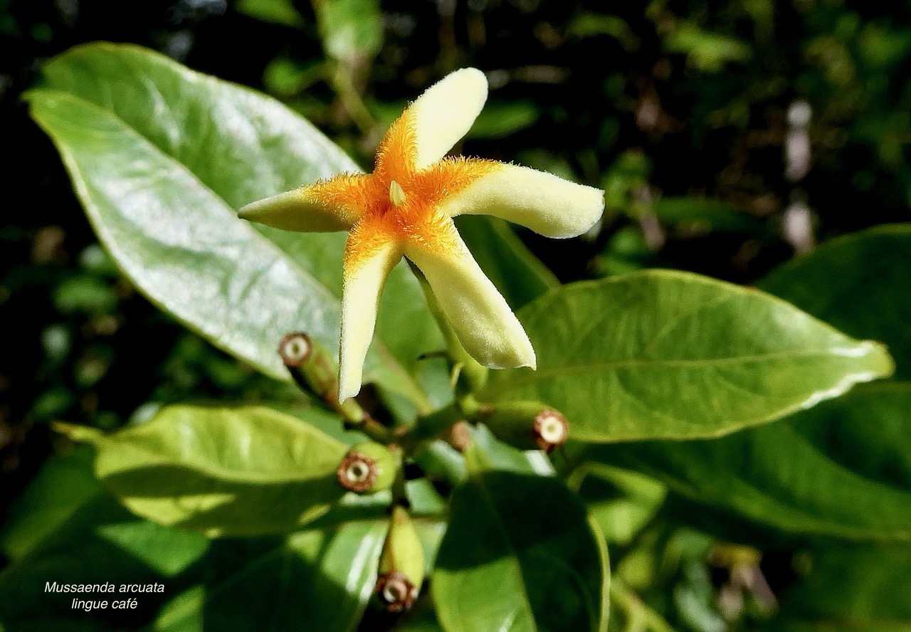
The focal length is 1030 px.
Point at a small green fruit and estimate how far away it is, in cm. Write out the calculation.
Pixel: (400, 564)
Endpoints: (397, 611), (403, 507)
Size in pixels = √((403 − 397)² + (611 − 507)²) = 104 px
True size ≈ 1.4 cm
Distance from the camera = focal length × true size ÷ size in pixels = 1030 × 1.4 ÷ 104 = 13.9 cm
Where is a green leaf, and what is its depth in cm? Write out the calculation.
Pixel: (680, 358)
Endpoints: (494, 372), (891, 361)
Size in pixels = √((891 − 494)² + (372 − 361)²) = 397 px
True size ≈ 5.3 cm
Distance from the camera = focal length × true size ÷ size in pixels = 1030 × 5.3 ÷ 397 = 13.8 cm
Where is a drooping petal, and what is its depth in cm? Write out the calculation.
Pixel: (363, 300)
Endpoints: (342, 401), (374, 228)
Size in pixels = √((374 − 342)² + (401 − 228)²) = 176 px
True size ≈ 2.1 cm
Distance from the camera = focal length × true size ÷ size in pixels = 1030 × 2.1 ÷ 176 = 12.3 cm
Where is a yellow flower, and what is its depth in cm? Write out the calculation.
Pixel: (428, 224)
Endpoints: (245, 218), (595, 188)
Size in pixels = √((595 − 245)² + (218 − 188)²) = 351 px
True size ≈ 4.3 cm
Distance from the camera = focal length × true size ÷ size in pixels = 1030 × 4.3 ÷ 351 = 12.6 cm
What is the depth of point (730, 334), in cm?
13.5
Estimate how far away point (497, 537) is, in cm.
14.6
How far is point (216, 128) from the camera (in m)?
0.16
